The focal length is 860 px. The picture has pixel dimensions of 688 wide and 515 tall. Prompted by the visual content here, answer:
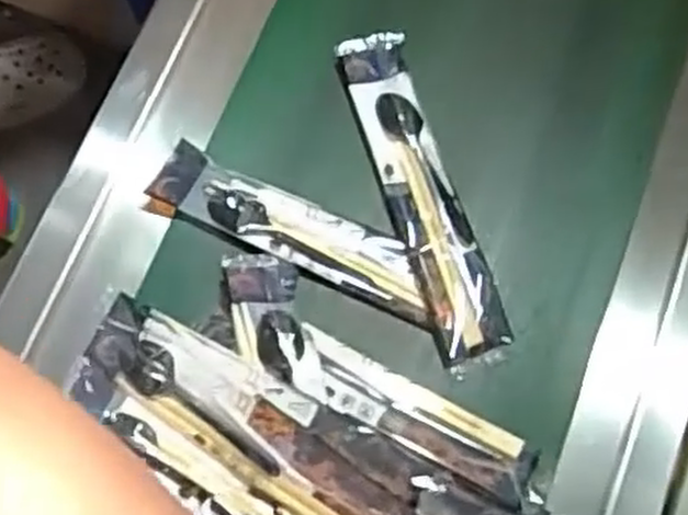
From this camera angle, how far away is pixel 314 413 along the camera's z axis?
52.3 centimetres

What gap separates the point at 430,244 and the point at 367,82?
0.423 ft

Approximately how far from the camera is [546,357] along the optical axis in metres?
0.580

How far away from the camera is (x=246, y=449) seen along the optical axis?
51.8 cm

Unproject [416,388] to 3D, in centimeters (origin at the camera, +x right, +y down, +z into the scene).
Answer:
(4.7, 8.6, 56.3)

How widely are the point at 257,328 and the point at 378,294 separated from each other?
0.277 feet

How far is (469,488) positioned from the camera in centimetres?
53.2

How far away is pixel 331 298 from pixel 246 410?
10.0 cm

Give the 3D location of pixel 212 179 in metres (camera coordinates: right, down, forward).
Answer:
(-0.090, -0.054, 0.594)

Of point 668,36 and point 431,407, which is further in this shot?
point 668,36

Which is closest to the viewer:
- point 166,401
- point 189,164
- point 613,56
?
point 166,401

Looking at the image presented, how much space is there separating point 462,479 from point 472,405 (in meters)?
0.050

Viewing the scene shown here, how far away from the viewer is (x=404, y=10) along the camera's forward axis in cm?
73.5

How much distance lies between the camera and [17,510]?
25.9 cm

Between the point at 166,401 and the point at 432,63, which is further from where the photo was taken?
the point at 432,63

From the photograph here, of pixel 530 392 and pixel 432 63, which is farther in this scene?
pixel 432 63

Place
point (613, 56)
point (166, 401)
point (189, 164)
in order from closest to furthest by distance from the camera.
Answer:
point (166, 401) < point (189, 164) < point (613, 56)

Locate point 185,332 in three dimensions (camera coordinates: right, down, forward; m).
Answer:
(-0.100, 0.048, 0.549)

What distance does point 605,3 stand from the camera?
26.42 inches

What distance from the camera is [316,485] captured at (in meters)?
0.507

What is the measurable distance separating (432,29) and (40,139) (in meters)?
0.755

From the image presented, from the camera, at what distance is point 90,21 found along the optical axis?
1242 mm

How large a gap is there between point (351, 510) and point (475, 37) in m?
0.400
